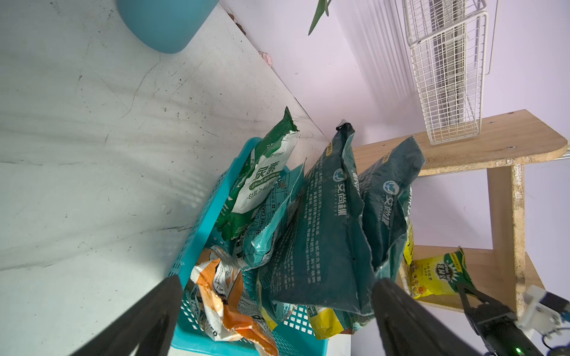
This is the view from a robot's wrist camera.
1. Tool tip moves 360 mm along its heading. Still short of the green fertilizer bag near <238, 217> afterwards? (Y/N)
N
2. Relative to my gripper, is the green fertilizer bag near <238, 217> on the left or the right?
left
